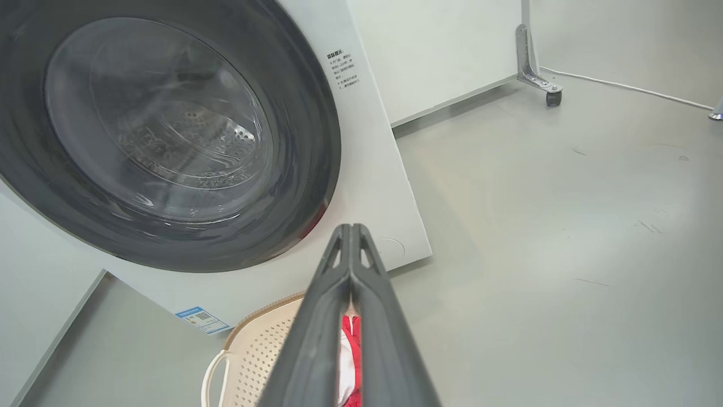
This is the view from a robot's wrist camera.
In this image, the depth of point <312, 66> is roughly 363 mm.
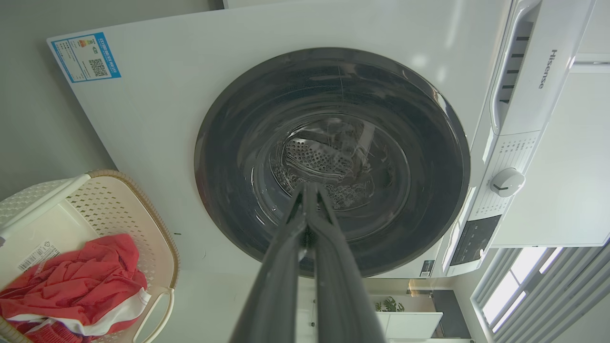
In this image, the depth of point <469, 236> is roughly 494 mm.
